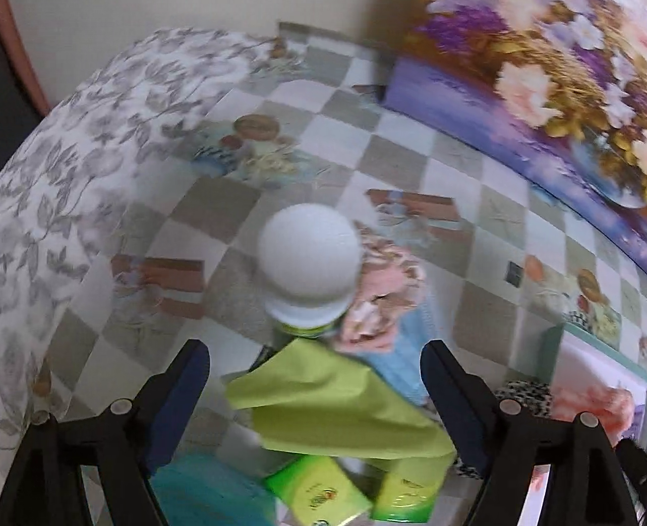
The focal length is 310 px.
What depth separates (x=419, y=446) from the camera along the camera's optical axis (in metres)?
0.174

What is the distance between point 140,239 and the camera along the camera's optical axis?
0.245 metres

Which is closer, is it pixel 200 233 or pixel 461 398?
pixel 461 398

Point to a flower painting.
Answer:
(591,65)

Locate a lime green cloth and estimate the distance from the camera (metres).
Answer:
(340, 411), 0.203 metres

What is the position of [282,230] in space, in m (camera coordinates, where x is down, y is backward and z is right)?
(-0.015, -0.147, -0.020)

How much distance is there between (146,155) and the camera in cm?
28.2

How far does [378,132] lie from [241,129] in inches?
5.94

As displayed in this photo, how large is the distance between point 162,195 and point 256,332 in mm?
160

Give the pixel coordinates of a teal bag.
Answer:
(213, 520)

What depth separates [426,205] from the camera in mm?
287

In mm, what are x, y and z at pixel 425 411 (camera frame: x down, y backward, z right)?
(114, -210, 80)

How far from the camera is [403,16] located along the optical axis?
0.305 meters

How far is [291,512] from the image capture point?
174mm

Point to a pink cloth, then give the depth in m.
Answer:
[385, 297], 0.208 m

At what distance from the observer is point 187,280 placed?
0.774 ft

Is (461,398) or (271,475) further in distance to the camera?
(271,475)

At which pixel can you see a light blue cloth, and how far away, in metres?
(408, 356), 0.211 metres

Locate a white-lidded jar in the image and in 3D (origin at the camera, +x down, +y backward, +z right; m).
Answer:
(308, 262), at (0.000, -0.142, -0.007)

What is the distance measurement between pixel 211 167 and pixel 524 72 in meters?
0.354

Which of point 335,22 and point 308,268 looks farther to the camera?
point 335,22

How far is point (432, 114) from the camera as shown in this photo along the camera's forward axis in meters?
0.322

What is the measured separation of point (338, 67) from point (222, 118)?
17.3cm
